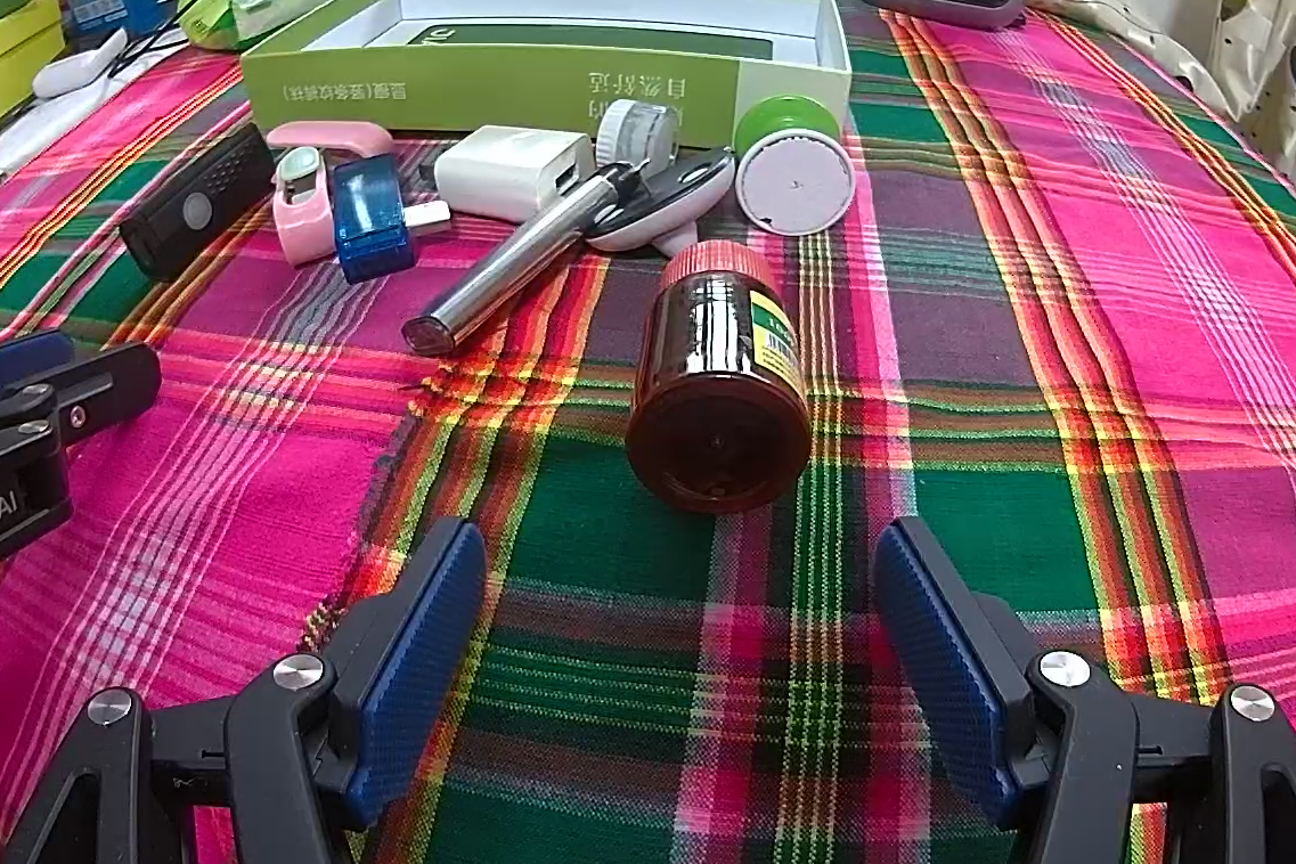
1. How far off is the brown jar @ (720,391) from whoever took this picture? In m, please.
Close to 0.108 meters.
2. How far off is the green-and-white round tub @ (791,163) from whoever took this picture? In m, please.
Close to 0.183 meters.
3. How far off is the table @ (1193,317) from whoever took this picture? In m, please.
Close to 0.173 meters.
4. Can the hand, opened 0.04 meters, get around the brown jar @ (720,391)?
yes
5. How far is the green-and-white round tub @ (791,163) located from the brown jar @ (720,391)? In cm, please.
~9.7 centimeters
